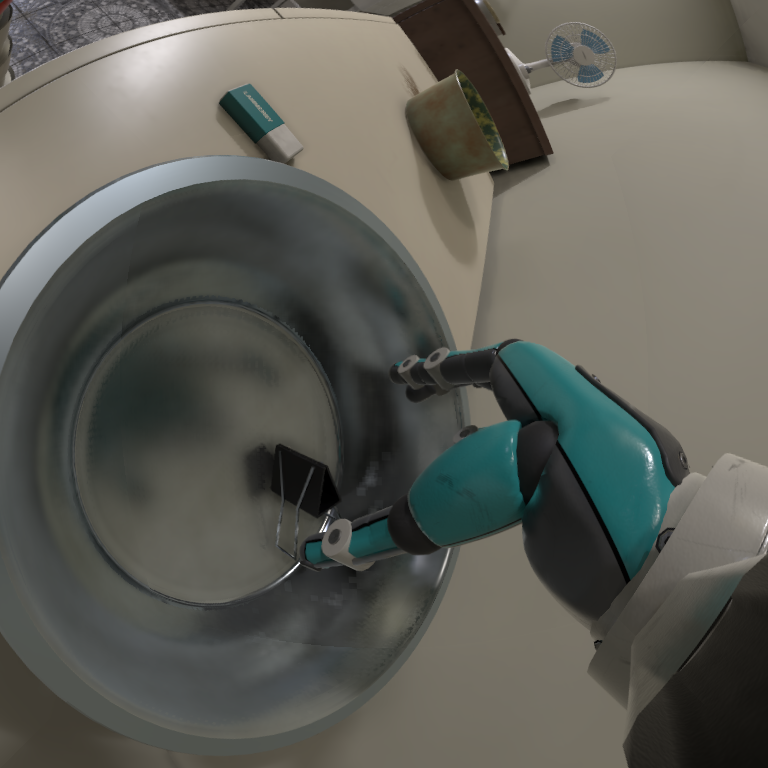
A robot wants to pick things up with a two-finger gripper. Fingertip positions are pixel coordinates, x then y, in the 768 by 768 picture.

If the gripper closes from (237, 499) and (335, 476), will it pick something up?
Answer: Yes

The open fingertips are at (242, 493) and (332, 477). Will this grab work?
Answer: Yes

